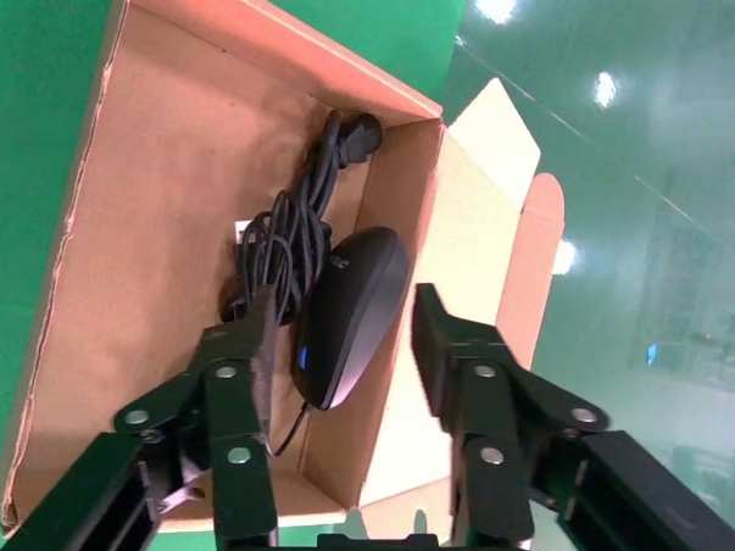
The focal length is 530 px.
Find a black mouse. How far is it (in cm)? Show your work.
Pixel: (349, 311)
Endpoints: (307, 401), (388, 228)
Apparent span = √((388 − 307)² + (401 − 228)²) = 191 px
Actual span ≈ 10.5 cm
Depth = focal length × actual span ÷ apparent span = 530 × 10.5 ÷ 191 = 29.1 cm
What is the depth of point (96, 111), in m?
0.207
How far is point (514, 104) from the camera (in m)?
0.420
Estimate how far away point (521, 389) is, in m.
0.112
